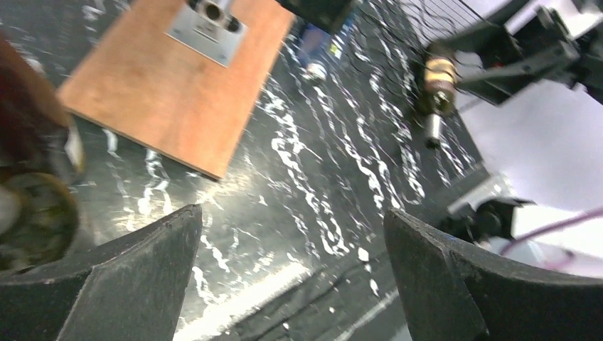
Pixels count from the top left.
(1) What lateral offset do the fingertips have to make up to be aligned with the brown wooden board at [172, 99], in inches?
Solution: 6.7 to the left
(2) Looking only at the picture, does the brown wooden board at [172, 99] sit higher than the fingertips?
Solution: yes
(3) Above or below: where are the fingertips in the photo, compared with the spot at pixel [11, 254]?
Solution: above
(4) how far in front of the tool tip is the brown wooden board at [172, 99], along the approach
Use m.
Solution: 0.272
